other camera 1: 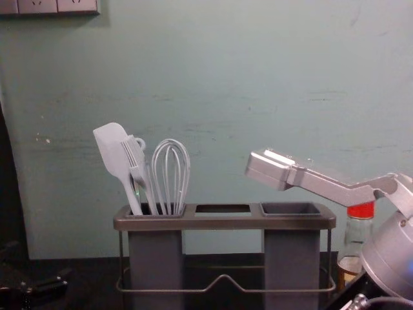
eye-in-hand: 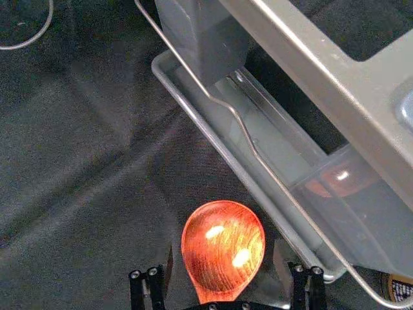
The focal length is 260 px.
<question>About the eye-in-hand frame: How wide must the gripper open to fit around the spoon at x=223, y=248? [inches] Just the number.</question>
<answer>2.4</answer>
